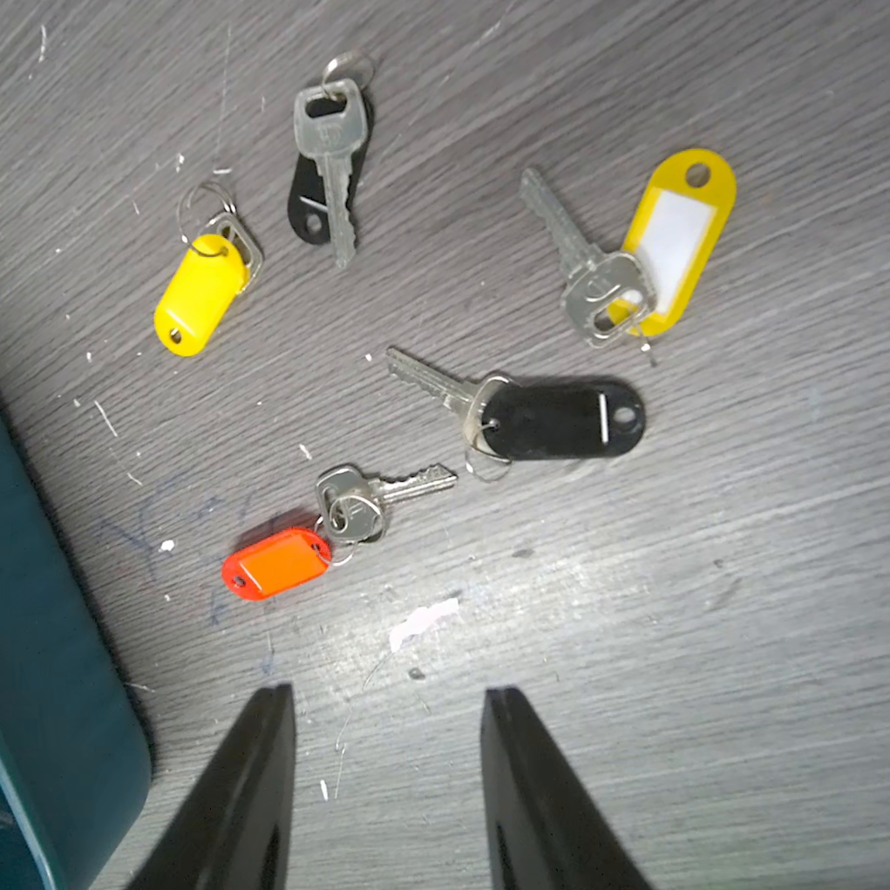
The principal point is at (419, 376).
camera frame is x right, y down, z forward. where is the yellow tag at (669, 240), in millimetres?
(74, -36, 164)
